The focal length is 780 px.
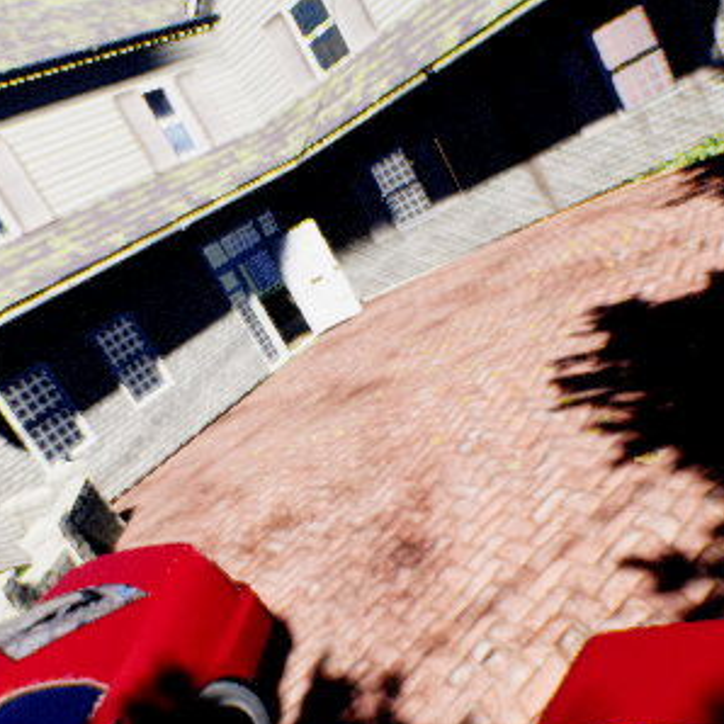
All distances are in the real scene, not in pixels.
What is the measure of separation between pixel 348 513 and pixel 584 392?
2089 mm

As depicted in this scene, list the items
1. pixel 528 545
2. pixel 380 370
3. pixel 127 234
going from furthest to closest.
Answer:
pixel 127 234
pixel 380 370
pixel 528 545

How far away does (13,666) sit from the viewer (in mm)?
3619

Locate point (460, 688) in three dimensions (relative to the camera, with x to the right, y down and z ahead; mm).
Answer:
(515, 1752, 4072)

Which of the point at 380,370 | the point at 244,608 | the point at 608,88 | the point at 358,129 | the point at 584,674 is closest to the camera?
the point at 584,674

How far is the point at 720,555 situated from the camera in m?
3.98

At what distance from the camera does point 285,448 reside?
909cm

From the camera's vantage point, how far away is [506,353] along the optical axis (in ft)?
26.6

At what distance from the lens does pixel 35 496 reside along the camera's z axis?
10.5m

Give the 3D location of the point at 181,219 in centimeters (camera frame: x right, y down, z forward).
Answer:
(-325, -248, 1382)

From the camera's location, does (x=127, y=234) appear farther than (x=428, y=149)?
No

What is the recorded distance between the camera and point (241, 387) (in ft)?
50.5

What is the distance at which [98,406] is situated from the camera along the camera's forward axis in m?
12.9

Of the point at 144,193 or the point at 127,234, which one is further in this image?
the point at 144,193

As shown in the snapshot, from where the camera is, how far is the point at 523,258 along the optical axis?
12814 mm

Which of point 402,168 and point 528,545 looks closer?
point 528,545

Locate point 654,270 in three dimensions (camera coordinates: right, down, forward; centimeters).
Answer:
(286, -86, 809)

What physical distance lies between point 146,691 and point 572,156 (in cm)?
1316

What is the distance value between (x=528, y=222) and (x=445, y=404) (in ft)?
29.8

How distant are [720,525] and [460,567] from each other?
59.9 inches

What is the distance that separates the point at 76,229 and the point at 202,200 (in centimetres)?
242

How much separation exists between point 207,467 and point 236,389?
442 cm

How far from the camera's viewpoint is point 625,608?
399 cm
